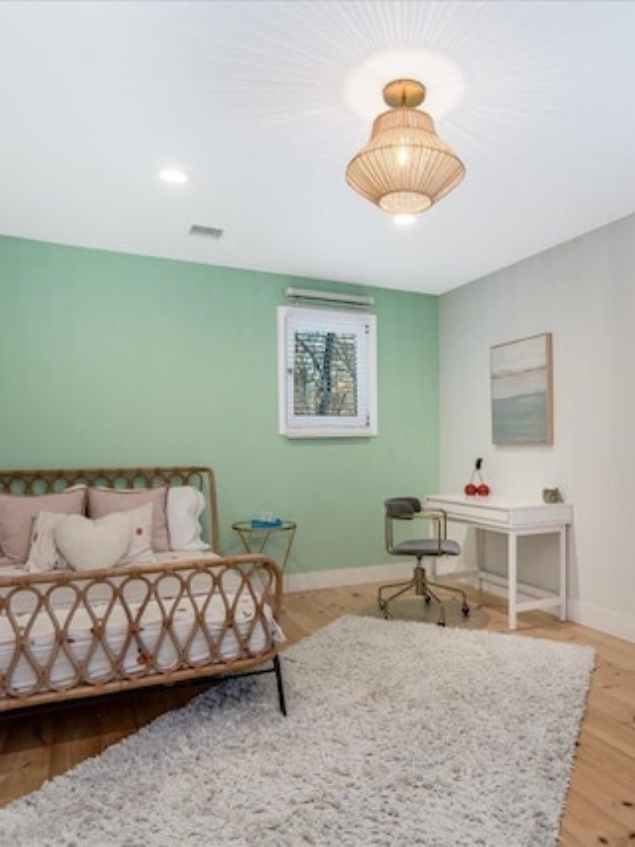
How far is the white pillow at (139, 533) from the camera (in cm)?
333.2
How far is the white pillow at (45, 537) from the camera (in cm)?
315.0
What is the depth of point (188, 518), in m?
3.770
